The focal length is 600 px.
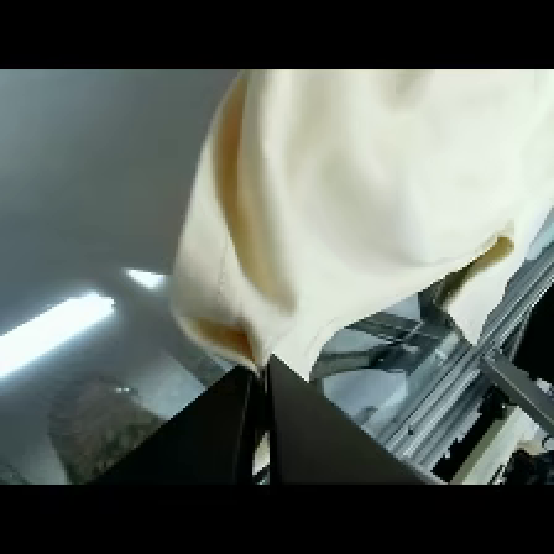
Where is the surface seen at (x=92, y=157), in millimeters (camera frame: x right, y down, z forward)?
(-59, -46, 212)

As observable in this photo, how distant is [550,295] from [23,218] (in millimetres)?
714

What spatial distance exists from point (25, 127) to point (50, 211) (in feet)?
0.10

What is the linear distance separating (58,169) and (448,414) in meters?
0.61

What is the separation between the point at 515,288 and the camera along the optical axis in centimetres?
70.0

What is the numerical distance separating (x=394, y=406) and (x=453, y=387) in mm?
113

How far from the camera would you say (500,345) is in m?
0.68

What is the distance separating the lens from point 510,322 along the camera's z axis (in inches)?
27.50

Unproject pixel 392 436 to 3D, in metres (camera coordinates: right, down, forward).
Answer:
(0.130, 0.147, 0.580)

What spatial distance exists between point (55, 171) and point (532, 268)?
655 millimetres

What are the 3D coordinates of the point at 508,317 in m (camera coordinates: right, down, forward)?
(0.295, 0.037, 0.702)

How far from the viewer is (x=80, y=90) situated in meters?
0.20

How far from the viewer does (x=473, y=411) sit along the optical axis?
77.0 cm

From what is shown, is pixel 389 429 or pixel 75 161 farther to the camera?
pixel 389 429

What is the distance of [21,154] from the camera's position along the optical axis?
0.19 metres

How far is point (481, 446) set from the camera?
2.885 ft

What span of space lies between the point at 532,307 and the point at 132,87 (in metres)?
0.66

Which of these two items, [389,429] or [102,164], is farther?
[389,429]

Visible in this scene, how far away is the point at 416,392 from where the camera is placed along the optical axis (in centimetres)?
57.7

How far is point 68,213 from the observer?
8.47 inches
